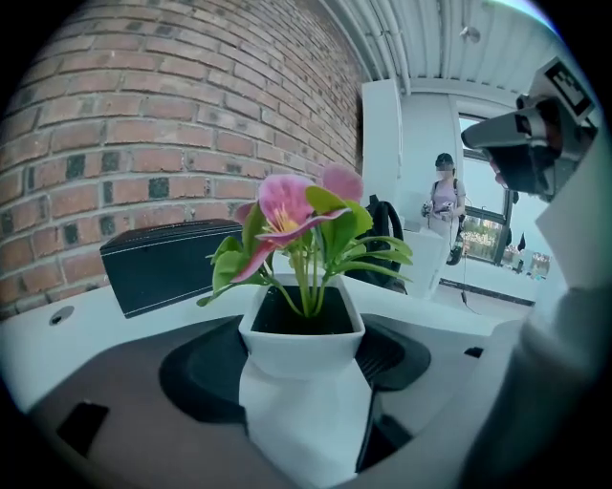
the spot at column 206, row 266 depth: 18.0 cm
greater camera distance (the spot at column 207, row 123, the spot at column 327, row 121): The spot at column 327, row 121
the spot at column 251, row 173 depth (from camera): 36.9 cm
